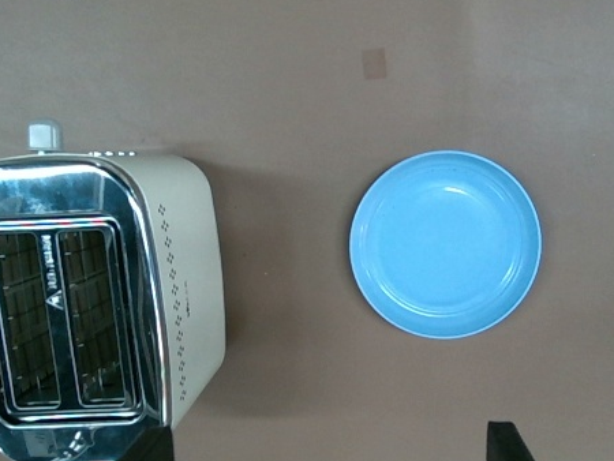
In the gripper frame, the vertical correction needed to align with the toaster at <85, 254> is 3 centimeters up.
Centering the claw on the blue plate at <446, 233> means moving it 9 centimeters to the right and 3 centimeters up.
The toaster at <85, 254> lies to the gripper's left.
From the lens, the blue plate at <446, 233> is about 56 centimeters away.
